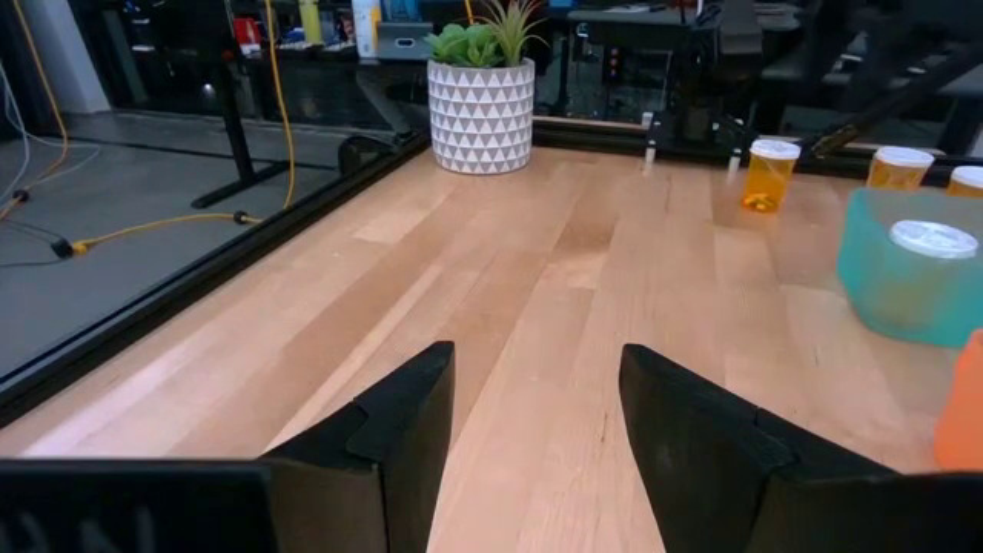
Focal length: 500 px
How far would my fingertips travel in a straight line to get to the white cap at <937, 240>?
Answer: It's 35.1cm.
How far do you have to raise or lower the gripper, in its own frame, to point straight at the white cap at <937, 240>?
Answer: It's 2.8cm down.
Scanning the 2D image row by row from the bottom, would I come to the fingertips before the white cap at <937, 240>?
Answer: Yes.
